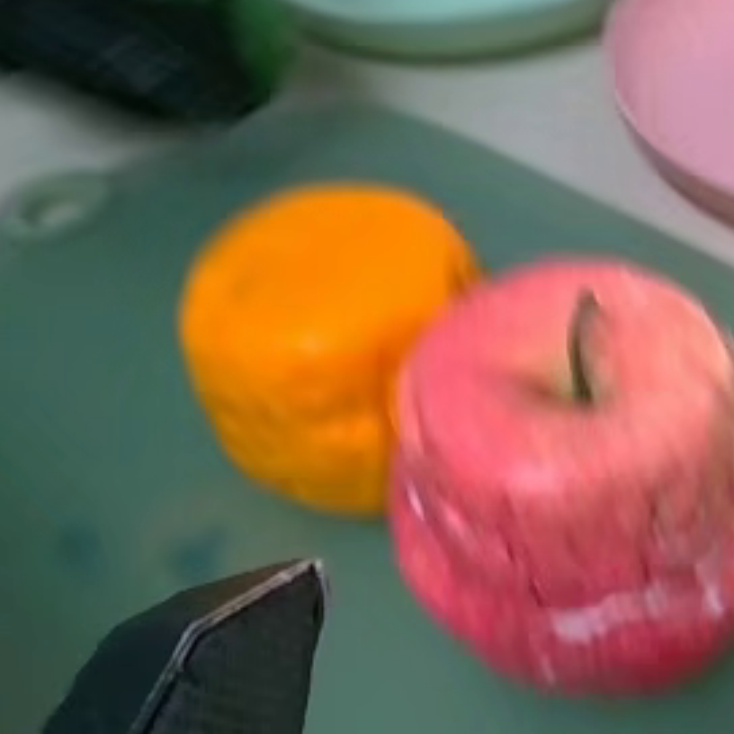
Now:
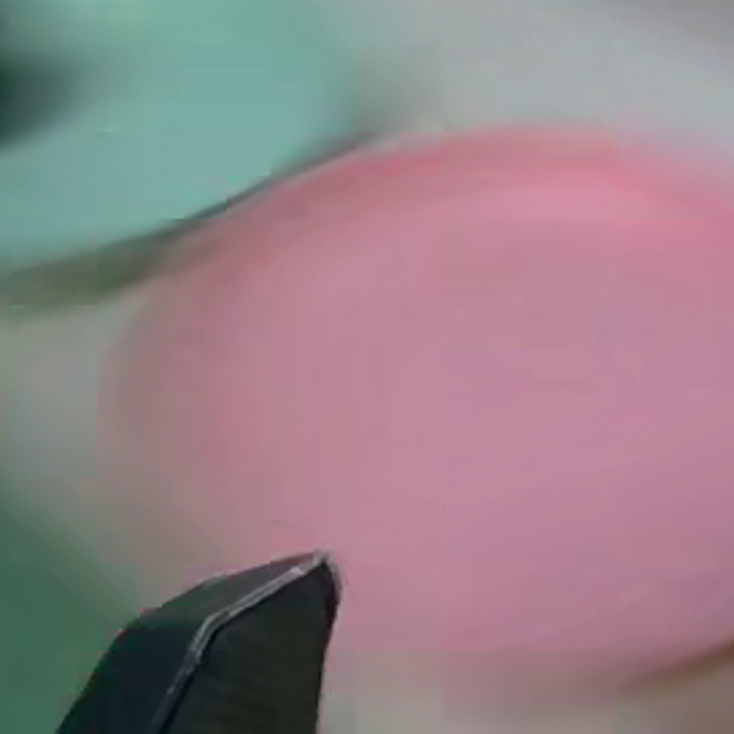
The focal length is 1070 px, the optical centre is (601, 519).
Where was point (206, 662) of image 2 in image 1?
on the gripper
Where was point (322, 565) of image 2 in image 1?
on the gripper
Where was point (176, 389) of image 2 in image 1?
[634, 79]
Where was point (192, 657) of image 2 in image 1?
on the gripper
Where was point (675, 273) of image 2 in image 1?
out of view
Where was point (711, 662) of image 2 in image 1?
out of view
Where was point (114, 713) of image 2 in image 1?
on the gripper
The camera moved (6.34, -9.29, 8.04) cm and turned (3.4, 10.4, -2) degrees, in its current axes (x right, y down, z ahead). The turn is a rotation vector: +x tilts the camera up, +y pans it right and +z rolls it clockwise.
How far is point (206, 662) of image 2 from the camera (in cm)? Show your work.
Match in image 1: it moves with the camera, so can't triangulate
Depth ≈ 7.2 cm
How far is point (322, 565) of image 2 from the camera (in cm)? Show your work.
Match in image 1: it moves with the camera, so can't triangulate
Depth ≈ 9.8 cm
